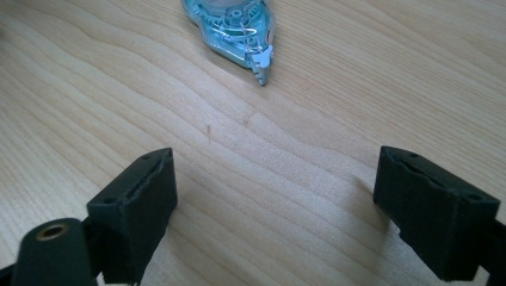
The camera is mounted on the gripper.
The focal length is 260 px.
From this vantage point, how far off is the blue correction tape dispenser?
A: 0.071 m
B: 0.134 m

B

